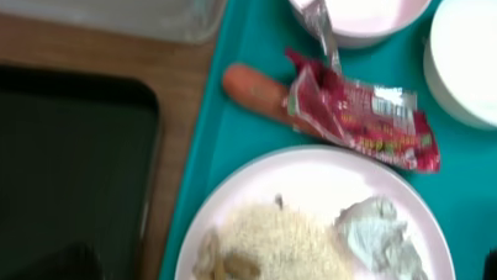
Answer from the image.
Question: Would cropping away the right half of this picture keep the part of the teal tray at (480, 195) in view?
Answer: no

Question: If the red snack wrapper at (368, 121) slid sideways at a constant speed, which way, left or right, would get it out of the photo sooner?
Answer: right

